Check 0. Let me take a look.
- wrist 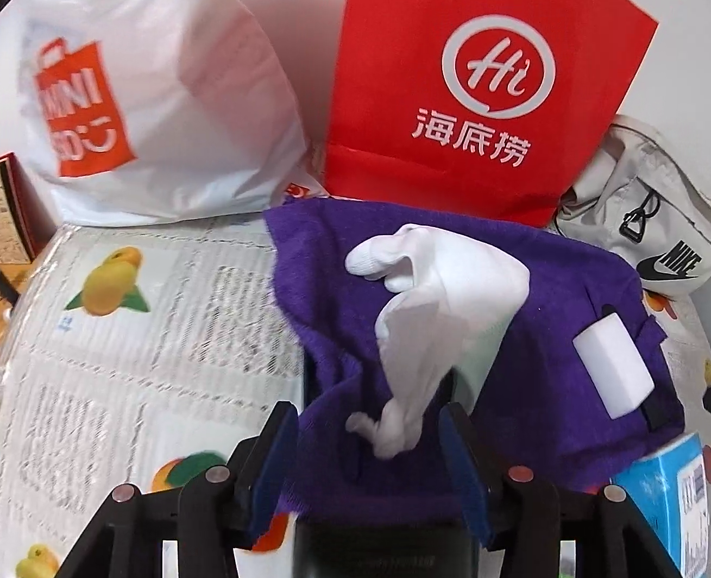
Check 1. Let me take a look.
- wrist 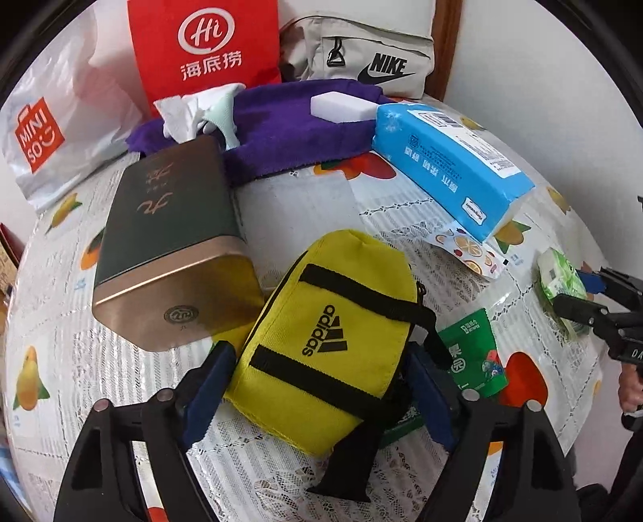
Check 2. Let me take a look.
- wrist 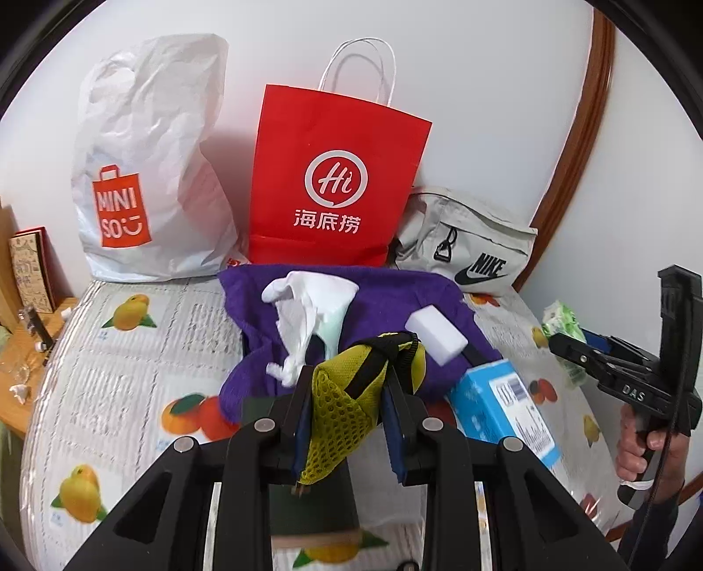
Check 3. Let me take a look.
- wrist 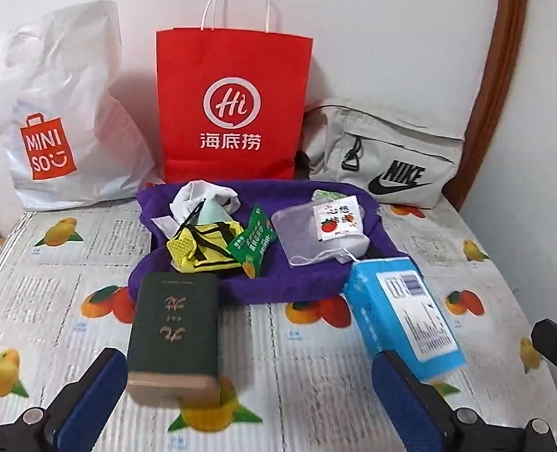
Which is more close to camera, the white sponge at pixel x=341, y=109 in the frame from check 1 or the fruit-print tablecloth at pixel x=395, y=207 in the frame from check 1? fruit-print tablecloth
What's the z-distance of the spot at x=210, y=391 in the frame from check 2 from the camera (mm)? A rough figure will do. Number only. 242
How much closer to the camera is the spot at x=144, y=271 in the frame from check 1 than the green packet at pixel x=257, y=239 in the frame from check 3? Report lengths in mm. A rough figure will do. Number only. 291
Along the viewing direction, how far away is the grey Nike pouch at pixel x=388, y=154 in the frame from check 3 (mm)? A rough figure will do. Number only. 513
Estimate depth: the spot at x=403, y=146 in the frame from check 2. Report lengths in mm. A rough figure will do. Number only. 317
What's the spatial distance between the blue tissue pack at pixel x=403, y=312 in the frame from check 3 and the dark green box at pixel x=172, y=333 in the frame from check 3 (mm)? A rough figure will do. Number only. 223
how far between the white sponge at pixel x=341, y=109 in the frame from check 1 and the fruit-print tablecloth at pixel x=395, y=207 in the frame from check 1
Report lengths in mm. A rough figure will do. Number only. 164
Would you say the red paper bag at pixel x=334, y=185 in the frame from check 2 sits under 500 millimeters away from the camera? yes
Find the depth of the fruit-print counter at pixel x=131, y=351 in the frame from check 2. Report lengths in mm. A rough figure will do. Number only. 237
